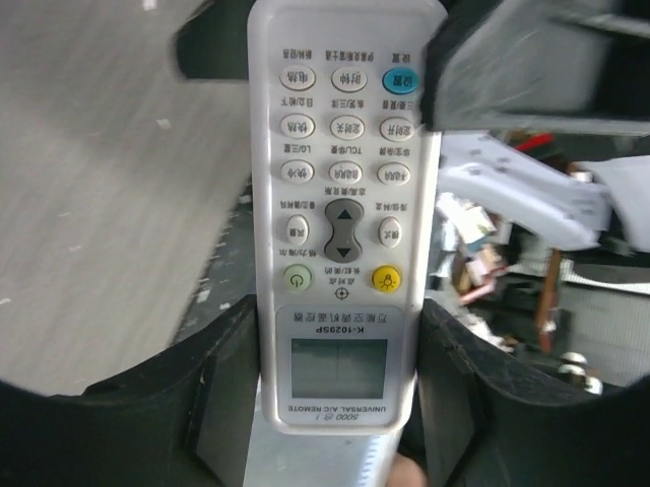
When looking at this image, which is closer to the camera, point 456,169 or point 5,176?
point 5,176

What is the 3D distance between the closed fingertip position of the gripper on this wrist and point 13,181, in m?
0.223

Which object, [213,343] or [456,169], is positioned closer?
[213,343]

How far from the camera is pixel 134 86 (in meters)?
0.313

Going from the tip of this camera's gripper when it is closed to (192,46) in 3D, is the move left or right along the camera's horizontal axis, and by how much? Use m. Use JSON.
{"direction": "left", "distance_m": 0.042}

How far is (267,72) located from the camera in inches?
4.04

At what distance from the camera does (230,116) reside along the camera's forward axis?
0.387 meters

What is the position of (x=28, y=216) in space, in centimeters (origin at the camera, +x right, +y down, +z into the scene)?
(-17.8, -1.6, 27.0)

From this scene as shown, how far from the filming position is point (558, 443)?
0.052 metres

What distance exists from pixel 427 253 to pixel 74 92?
10.50 inches

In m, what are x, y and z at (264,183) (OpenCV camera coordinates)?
(-0.015, -0.015, 0.110)

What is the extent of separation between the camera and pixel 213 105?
37.1 cm

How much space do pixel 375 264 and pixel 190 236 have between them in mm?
285

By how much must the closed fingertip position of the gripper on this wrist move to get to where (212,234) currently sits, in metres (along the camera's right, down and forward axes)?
(-0.101, -0.026, 0.240)

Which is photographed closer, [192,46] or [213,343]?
[213,343]

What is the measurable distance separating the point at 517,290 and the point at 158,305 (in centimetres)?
339.7

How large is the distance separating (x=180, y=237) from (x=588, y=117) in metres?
0.316

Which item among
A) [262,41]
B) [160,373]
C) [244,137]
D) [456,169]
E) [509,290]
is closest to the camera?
[160,373]

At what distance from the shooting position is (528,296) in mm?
3180

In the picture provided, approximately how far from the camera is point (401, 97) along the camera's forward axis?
103 millimetres

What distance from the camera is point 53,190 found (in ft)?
0.917

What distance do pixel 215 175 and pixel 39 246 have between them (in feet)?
0.484

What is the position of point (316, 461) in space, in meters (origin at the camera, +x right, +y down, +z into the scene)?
(-0.011, 0.294, 0.590)

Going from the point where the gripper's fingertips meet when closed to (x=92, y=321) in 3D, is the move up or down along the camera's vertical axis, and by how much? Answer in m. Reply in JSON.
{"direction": "down", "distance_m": 0.036}

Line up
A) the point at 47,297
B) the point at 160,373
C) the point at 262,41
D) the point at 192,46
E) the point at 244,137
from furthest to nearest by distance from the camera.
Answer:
the point at 244,137
the point at 47,297
the point at 192,46
the point at 262,41
the point at 160,373

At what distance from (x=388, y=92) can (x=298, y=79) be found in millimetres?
21

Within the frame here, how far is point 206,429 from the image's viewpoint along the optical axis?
8.7 centimetres
